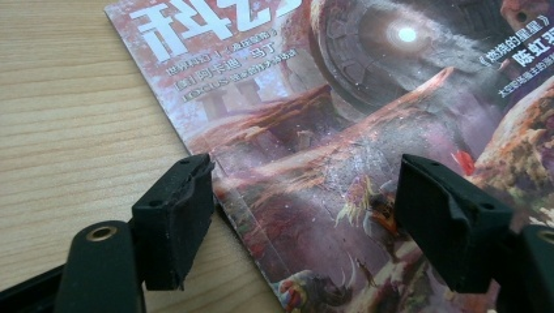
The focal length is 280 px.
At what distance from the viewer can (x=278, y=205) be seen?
0.311 feet

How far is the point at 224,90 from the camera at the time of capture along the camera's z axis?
0.118 m

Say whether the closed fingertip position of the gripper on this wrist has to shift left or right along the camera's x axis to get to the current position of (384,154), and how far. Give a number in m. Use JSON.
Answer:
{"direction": "right", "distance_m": 0.031}

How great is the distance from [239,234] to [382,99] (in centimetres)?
8.3

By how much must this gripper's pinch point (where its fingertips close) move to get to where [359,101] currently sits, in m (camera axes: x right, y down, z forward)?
(0.026, -0.032, 0.009)

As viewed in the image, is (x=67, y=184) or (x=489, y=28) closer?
(x=67, y=184)

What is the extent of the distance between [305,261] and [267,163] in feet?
0.114

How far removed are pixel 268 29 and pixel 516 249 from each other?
0.130m

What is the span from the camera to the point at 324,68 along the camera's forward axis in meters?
0.131

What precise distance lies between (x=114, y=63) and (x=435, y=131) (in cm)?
15.1

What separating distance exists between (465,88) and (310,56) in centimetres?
7.4

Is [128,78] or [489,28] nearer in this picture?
[128,78]

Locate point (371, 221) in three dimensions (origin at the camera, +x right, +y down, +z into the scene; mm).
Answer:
(32, 22, 95)

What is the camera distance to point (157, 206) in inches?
2.50

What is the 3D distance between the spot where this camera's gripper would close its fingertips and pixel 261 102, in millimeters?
34

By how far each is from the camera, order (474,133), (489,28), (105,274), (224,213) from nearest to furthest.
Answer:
(105,274), (224,213), (474,133), (489,28)

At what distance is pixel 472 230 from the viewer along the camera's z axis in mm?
63

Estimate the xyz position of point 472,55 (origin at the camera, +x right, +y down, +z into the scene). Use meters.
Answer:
(0.100, -0.052, 0.143)

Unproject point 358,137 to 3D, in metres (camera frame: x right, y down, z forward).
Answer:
(0.032, -0.008, 0.110)

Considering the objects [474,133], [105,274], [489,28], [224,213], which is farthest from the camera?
[489,28]

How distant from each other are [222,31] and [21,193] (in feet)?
0.352

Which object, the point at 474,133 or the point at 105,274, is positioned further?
the point at 474,133

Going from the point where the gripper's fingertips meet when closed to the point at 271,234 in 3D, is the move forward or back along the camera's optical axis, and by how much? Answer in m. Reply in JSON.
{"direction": "back", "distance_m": 0.022}

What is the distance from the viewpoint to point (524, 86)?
0.136 m

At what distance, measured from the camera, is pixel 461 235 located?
66 millimetres

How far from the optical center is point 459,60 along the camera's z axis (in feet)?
0.462

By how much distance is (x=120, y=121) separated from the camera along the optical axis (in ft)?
0.398
